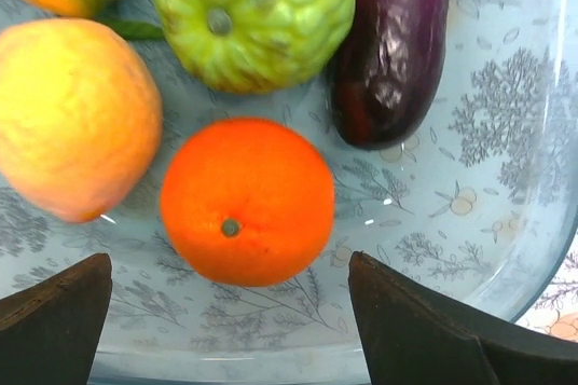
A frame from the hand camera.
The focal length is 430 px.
Operator: Panning which way, left or right, would bring the purple eggplant through the centre of the view before it exits?
Robot: right
Operator: Would you agree or disagree with calling it a mistake to say the purple eggplant is right of the gripper from the camera's view?
Robot: disagree
